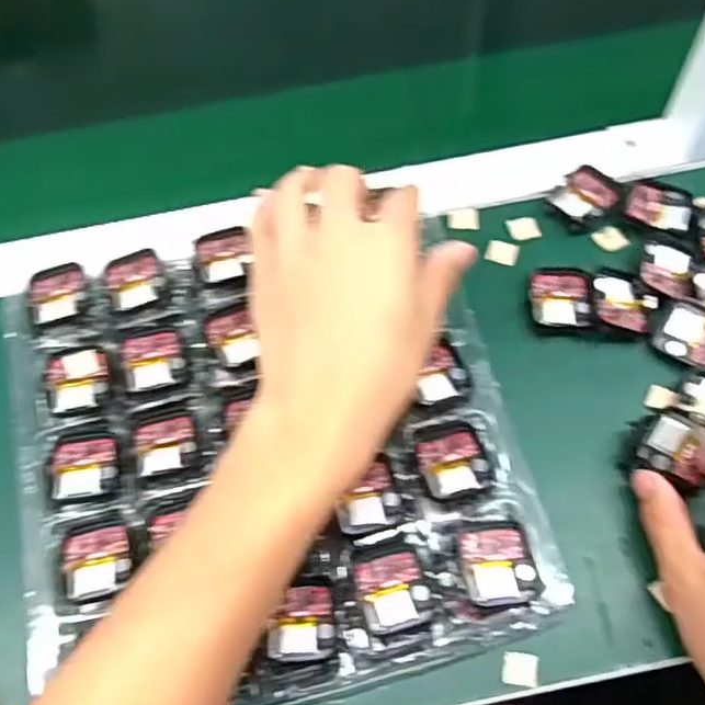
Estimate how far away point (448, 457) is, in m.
0.377
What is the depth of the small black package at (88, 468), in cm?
39.2
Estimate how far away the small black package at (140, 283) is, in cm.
43.4
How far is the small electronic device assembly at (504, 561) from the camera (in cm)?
35.6
